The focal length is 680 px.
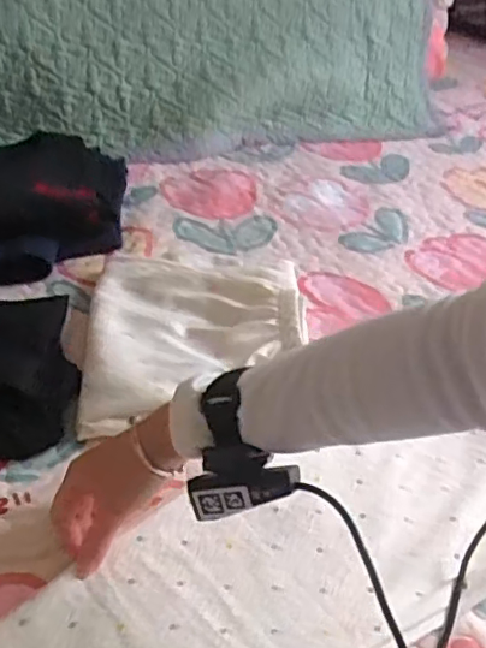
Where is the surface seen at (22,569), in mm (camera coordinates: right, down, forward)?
(-164, 183, 501)

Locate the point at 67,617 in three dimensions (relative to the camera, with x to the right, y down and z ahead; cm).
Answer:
(-12.1, 20.4, 46.6)

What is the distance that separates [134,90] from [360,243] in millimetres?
421

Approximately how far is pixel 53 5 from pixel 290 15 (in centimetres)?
35.7

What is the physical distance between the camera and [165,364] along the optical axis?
0.645 meters

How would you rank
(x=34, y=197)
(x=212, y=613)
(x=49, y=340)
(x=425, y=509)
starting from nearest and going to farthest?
1. (x=212, y=613)
2. (x=425, y=509)
3. (x=49, y=340)
4. (x=34, y=197)

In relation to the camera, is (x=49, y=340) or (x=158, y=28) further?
(x=158, y=28)

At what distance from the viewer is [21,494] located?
548 millimetres

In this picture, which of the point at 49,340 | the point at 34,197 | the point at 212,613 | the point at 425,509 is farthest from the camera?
the point at 34,197

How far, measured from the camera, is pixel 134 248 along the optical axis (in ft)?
2.779

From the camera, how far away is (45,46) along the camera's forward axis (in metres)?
0.980

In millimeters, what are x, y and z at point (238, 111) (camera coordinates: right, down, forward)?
(-6, -326, 1068)

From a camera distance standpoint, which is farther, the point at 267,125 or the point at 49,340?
the point at 267,125

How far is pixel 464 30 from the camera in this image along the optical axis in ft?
5.306

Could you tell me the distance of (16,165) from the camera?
85.6 cm

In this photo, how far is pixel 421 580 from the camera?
510 mm

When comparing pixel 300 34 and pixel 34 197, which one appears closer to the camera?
pixel 34 197

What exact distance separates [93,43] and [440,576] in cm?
84.9

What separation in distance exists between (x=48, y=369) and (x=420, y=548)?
0.364 m

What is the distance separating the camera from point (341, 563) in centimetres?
51.1

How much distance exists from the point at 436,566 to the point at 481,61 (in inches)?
50.52

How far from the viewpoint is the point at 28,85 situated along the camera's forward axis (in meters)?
0.994

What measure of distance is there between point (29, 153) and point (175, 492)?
0.532 m
